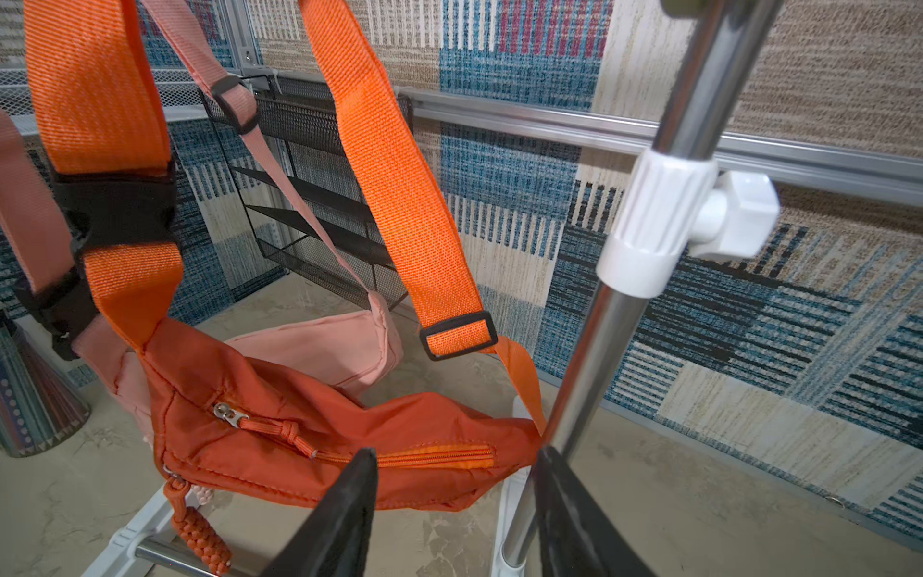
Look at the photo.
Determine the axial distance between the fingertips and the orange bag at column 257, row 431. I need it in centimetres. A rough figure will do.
Approx. 10 centimetres
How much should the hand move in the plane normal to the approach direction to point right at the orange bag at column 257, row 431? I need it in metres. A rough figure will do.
Left by 0.14 metres and down by 0.10 metres
